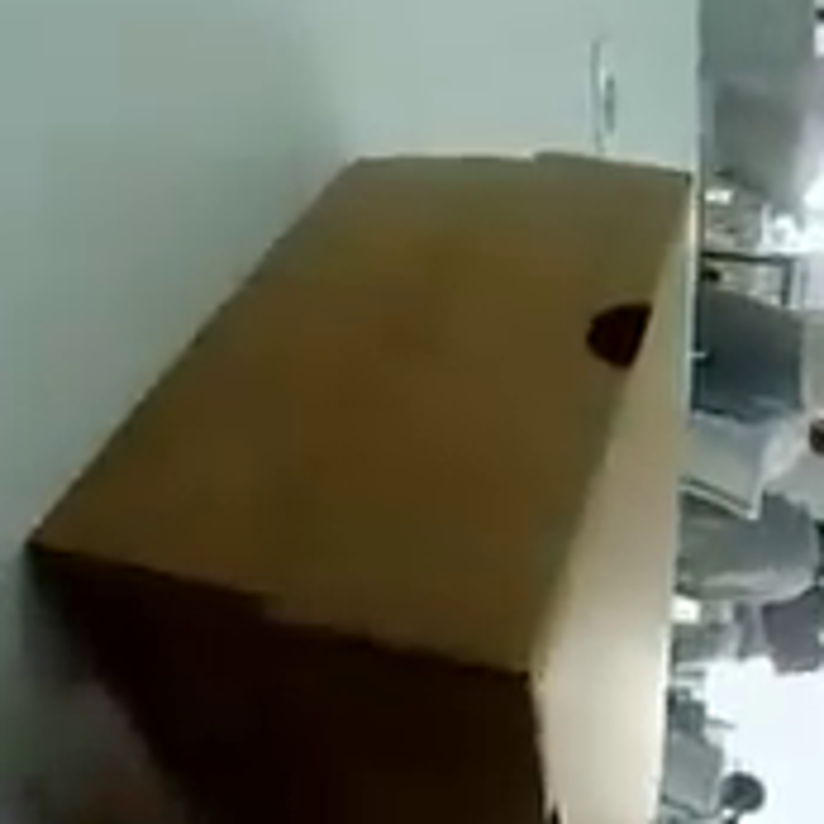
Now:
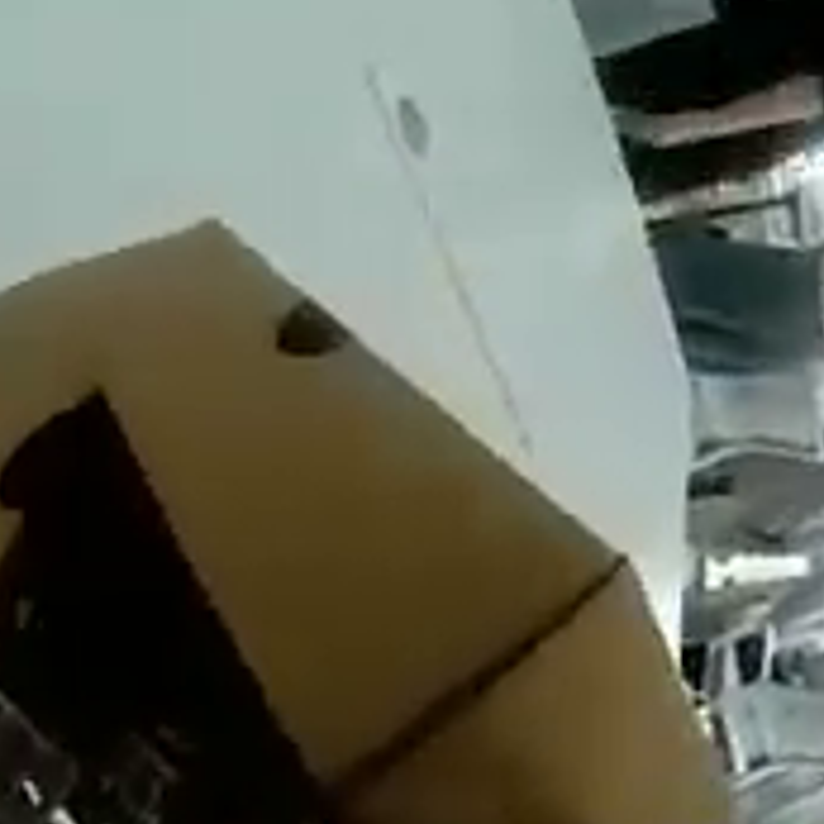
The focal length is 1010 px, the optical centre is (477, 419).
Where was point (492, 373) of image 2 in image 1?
hidden
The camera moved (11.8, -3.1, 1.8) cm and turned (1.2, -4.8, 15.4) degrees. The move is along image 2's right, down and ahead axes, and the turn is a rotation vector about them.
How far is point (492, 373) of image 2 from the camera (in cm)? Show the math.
In image 1: hidden, so can't triangulate
Estimated depth ≈ 66.0 cm
